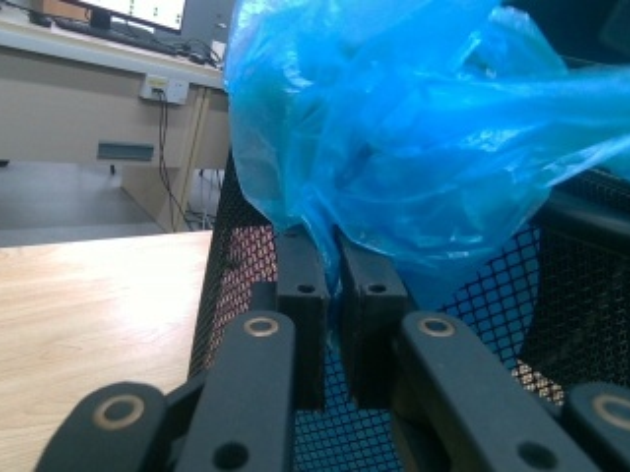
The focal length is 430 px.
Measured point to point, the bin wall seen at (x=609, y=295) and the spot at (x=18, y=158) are 158 centimeters apart.
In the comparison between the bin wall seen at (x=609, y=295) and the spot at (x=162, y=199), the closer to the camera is the bin wall seen at (x=609, y=295).
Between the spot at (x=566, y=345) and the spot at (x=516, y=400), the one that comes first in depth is the spot at (x=516, y=400).
